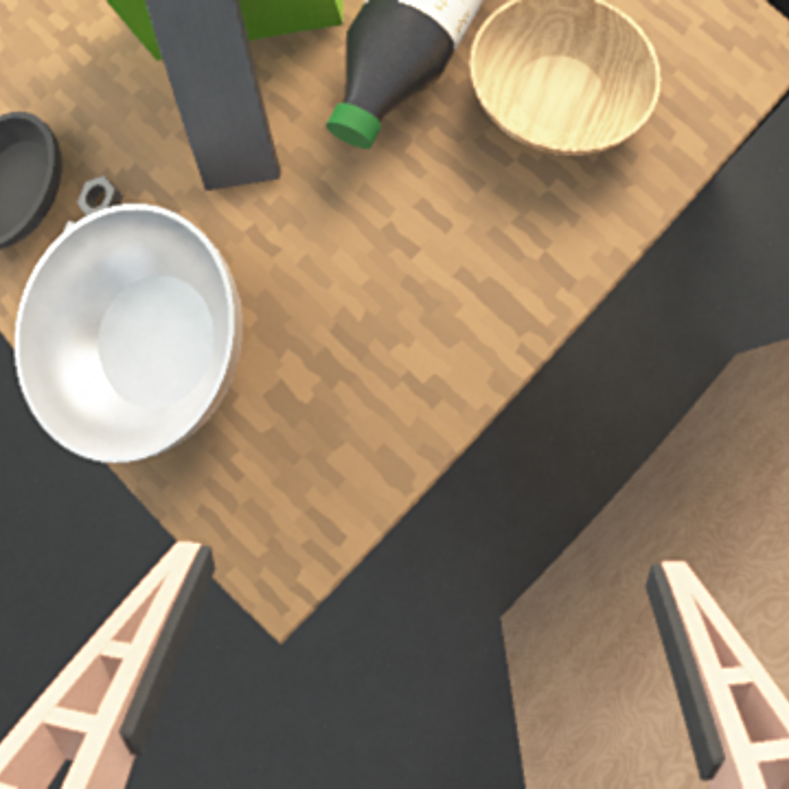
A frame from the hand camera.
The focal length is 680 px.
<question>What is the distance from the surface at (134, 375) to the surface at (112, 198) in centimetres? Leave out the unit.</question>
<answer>11.9</answer>
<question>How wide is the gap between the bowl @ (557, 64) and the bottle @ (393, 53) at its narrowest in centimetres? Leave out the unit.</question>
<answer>1.0</answer>
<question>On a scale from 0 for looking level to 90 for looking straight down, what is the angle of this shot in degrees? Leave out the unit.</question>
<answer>83</answer>
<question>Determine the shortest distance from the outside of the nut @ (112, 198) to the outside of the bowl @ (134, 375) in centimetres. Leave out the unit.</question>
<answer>2.9</answer>
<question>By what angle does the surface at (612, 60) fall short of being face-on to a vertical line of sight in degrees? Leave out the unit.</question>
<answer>40</answer>
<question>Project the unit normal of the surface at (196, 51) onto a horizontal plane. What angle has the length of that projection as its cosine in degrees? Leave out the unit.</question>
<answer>38</answer>
